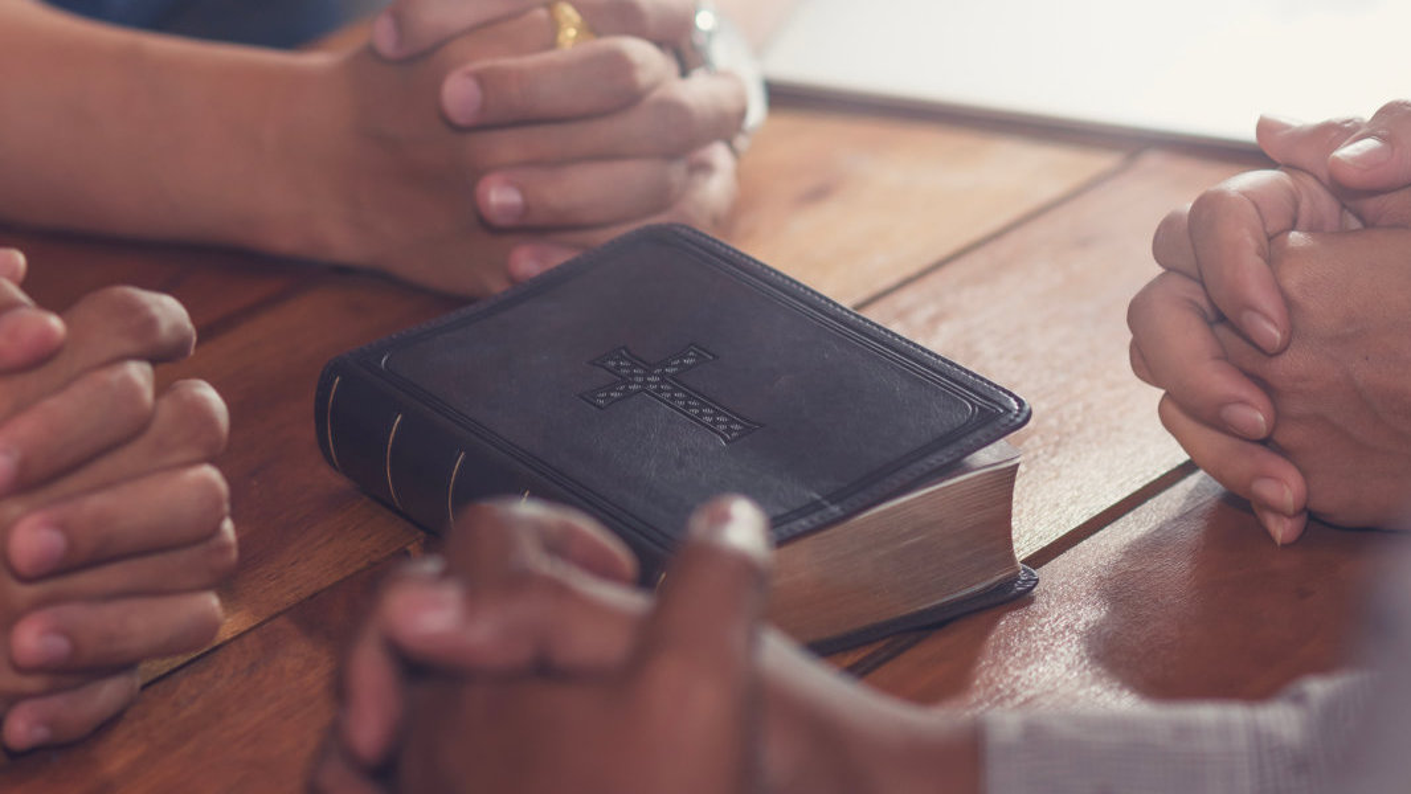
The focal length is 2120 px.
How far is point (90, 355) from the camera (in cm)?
44.3
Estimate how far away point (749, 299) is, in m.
0.519
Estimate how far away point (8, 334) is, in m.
0.438
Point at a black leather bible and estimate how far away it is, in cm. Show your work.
Location: (698, 426)
Opposite edges: (327, 364), (1007, 492)
Apparent size = sqrt((1007 - 327)**2 + (492 - 364)**2) = 692 px
Real size ~ 15.5 cm
Depth = focal length * real size / apparent size = 2120 * 15.5 / 692 = 47.5 cm
